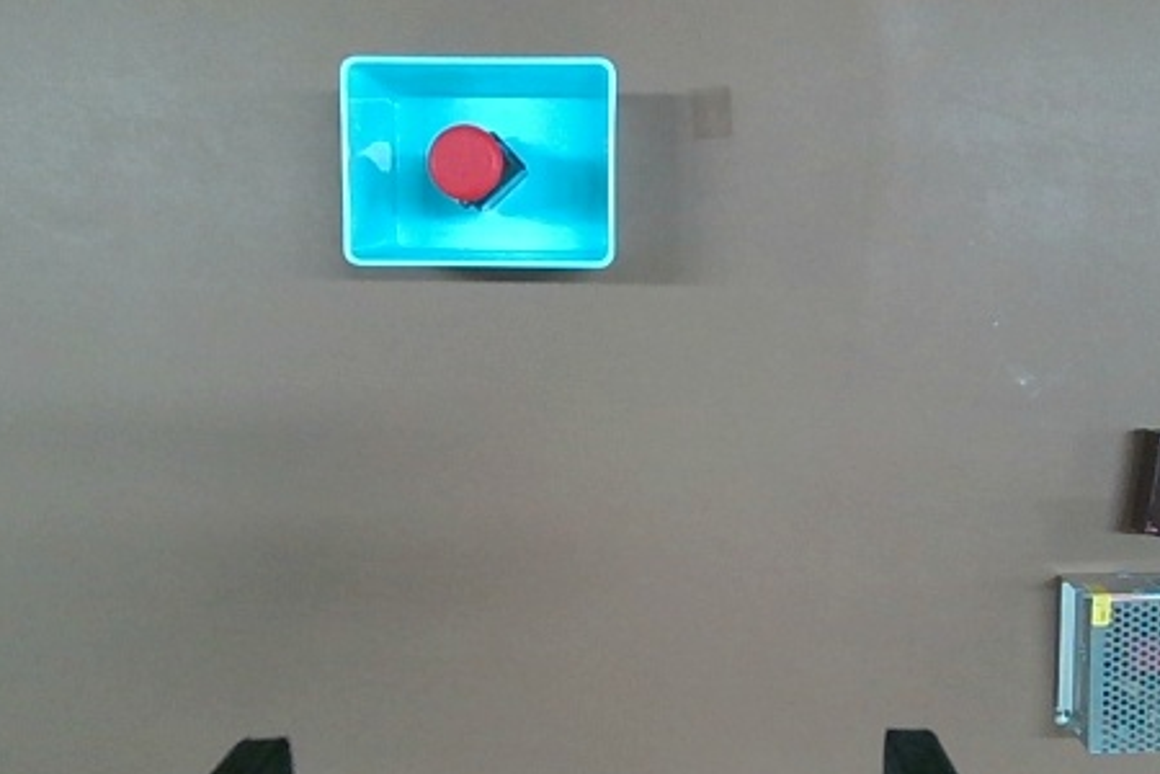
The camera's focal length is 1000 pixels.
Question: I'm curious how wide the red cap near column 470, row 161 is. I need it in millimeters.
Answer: 39 millimeters

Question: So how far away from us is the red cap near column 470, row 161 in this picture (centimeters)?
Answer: 51.2 centimeters

